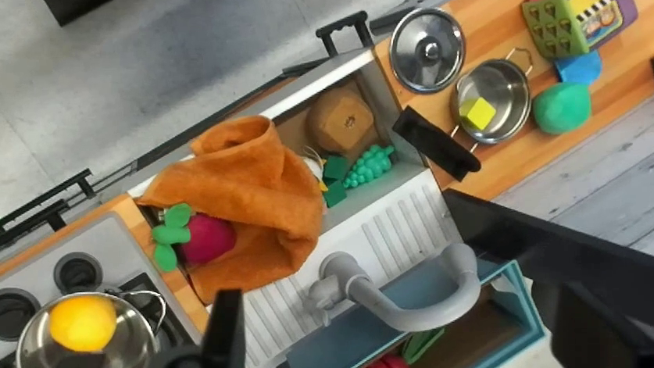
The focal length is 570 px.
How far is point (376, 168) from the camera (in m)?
0.749
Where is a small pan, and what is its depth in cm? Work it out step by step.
Location: (494, 98)
Edge pixels: (492, 59), (492, 144)
Size in the image = 144 - 59 = 85 px
Real size ≈ 9.8 cm
Distance = focal length · real size / size in the image = 570 · 9.8 / 85 = 65.7 cm
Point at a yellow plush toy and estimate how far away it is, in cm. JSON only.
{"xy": [83, 323], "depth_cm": 54.3}
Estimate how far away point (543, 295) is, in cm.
61.3
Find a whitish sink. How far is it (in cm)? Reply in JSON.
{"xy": [406, 157], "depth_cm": 74.0}
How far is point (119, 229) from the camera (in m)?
0.615
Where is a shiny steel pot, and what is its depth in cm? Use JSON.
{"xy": [129, 344], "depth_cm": 56.6}
